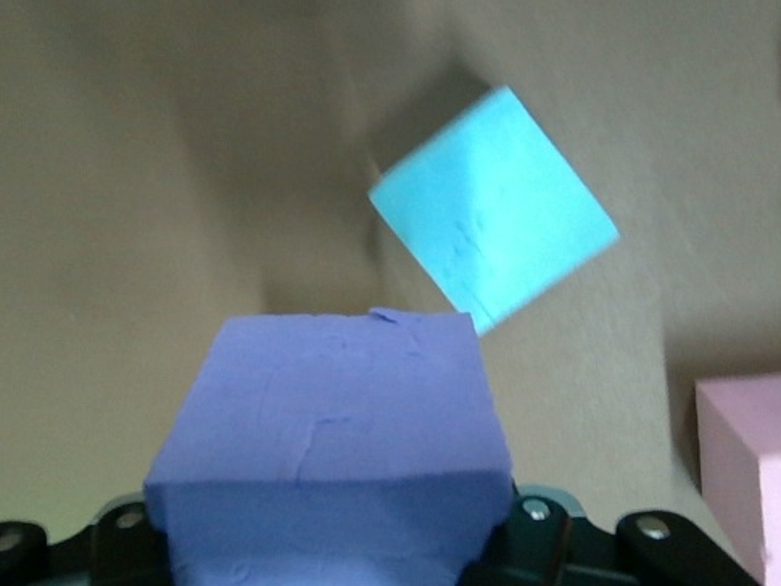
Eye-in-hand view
If the lens is focused on the purple block at (330, 441), should I tell the photographer to turn the focus nearer or farther to sharpen the light blue block at (488, 205)? Format: JSON
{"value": "farther"}
With two side-by-side cameras at this spot, which would have the smaller pixel offset between views: the light blue block at (488, 205) or the purple block at (330, 441)? Format: JSON
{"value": "the light blue block"}
An arm moving in from the image's left side grabs the first object it reaches horizontally. Which is it, the purple block at (330, 441) or the light blue block at (488, 205)? Format: JSON
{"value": "the purple block"}
When the light blue block at (488, 205) and the purple block at (330, 441) are slid together sideways, which edge of the purple block at (330, 441) makes contact, left or right? Format: JSON
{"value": "right"}
